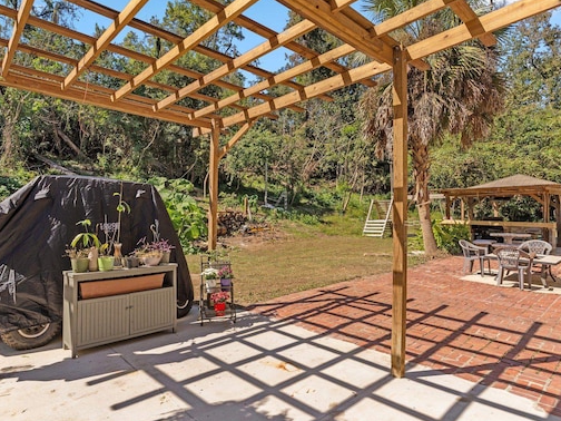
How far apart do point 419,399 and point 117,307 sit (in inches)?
110

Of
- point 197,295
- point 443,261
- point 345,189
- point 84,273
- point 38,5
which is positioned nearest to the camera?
point 84,273

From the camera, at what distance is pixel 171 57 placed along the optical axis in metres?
3.34

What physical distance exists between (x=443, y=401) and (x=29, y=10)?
424cm

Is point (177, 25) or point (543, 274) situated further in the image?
point (177, 25)

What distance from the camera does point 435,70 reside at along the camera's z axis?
8.68 m

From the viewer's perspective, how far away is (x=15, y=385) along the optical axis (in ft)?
8.69

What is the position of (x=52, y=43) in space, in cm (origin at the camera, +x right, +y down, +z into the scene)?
(-883, -645, 1322)

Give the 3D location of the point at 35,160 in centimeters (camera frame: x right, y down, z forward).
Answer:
(-923, -186, 1285)

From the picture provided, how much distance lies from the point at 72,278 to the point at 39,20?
2.25 m

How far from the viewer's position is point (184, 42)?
320cm

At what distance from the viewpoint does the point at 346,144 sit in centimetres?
1960

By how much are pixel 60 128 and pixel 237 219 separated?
328 inches

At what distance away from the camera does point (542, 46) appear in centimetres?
2415

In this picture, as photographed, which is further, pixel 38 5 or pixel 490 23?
pixel 38 5

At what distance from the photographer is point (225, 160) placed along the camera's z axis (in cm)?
1555

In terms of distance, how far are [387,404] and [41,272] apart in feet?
10.9

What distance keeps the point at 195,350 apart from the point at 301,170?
14733 mm

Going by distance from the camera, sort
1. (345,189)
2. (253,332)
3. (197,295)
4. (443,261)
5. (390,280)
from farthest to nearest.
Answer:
(345,189), (443,261), (390,280), (197,295), (253,332)

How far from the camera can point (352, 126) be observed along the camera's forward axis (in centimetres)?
2013

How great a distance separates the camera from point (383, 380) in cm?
279

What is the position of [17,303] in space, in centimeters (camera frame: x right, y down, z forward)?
(-245, 87, 319)

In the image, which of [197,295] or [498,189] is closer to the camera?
[197,295]
